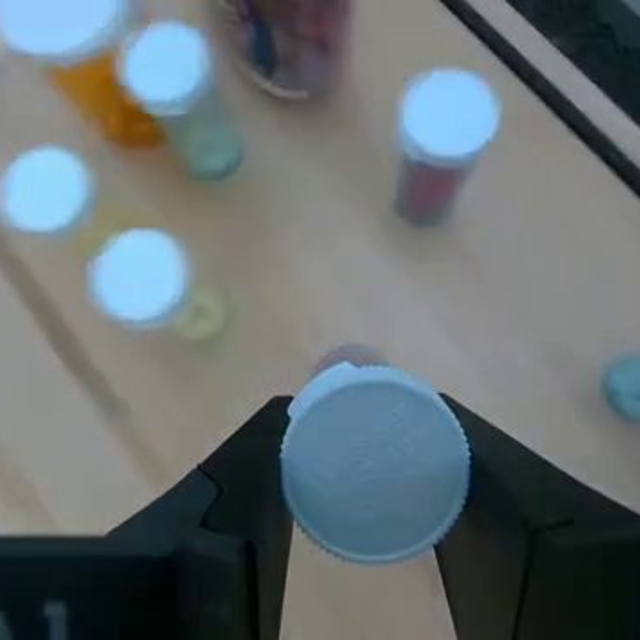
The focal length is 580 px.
1. Pushing the white cap at (450, 104) from its left side in the image, would it travel toward the edge or the middle of the photo?
A: the edge
B: the middle
A
2. If the picture were mirrored vertically, on which side of the white cap at (450, 104) would the bottle at (166, 59) show up, left or right?
A: right
B: left
B
3. A card covers exactly one half of the image, left or right. Which half must it be if the bottle at (166, 59) is showing?
A: right
B: left
A
